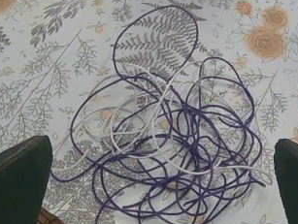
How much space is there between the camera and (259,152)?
0.357 m

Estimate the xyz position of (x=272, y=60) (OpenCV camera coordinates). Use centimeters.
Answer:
(13.5, -5.6, 41.0)

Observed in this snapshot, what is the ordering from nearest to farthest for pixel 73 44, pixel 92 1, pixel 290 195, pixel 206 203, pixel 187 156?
pixel 290 195, pixel 206 203, pixel 187 156, pixel 73 44, pixel 92 1

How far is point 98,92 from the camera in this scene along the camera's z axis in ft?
1.280

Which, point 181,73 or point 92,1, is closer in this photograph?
point 181,73

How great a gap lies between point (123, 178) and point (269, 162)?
13.7cm

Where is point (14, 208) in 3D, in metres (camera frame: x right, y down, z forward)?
(-0.041, 0.029, 0.117)

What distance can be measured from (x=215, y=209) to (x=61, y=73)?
8.12 inches

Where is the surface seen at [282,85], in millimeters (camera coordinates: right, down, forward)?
(140, -28, 395)

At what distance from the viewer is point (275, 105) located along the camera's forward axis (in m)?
0.384

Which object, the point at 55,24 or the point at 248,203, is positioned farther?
the point at 55,24

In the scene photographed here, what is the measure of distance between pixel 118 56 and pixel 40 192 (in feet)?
0.934

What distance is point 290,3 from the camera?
451 mm

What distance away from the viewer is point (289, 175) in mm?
130

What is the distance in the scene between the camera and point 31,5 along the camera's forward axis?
1.462ft

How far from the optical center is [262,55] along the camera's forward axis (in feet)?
1.357

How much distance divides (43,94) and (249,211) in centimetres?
22.9

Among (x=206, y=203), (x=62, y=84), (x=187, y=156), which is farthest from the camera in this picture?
(x=62, y=84)

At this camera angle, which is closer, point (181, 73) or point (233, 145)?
point (233, 145)

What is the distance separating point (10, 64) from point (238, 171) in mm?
258

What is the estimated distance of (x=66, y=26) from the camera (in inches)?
16.96

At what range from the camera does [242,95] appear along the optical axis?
389mm

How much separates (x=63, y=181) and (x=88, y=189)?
0.076 feet
